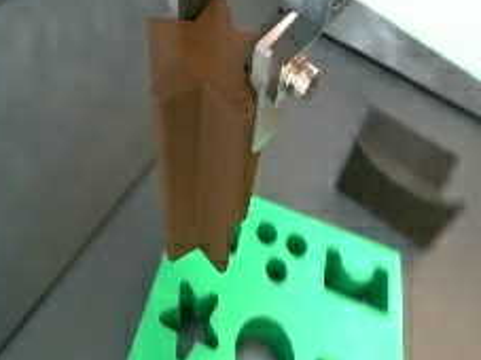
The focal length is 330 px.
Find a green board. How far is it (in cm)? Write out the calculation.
Location: (323, 299)
Endpoints: (145, 313), (401, 313)
Apparent size = 401 − 145 = 256 px
Real size ≈ 24.1 cm
Depth = focal length × real size / apparent size = 330 × 24.1 / 256 = 31.1 cm
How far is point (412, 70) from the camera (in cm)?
53.3
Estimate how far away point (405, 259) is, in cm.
39.3
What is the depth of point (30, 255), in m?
0.348
